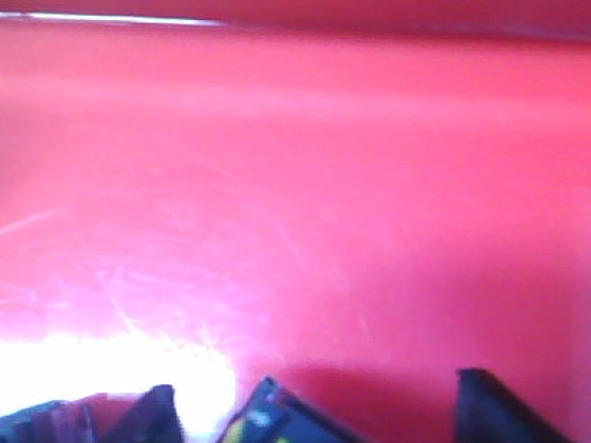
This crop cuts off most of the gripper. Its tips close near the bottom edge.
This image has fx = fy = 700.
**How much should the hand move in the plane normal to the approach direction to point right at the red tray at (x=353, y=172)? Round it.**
1 centimetre to the right; 2 centimetres up.

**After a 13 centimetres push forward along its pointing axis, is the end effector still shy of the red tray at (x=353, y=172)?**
No.

